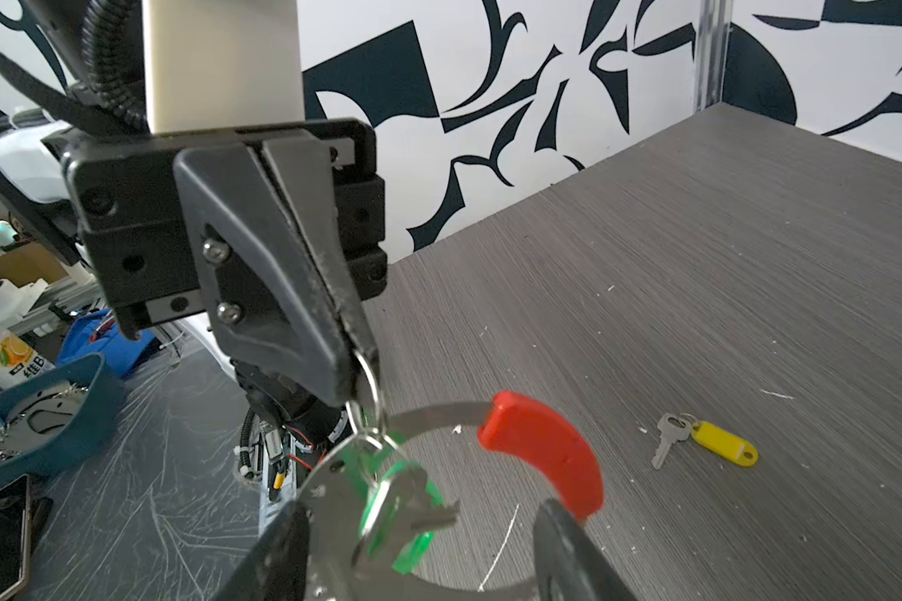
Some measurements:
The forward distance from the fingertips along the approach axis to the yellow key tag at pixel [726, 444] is 19.7 cm.
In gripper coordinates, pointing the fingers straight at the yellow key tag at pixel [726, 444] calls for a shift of 25.9 cm right and 19.2 cm down.
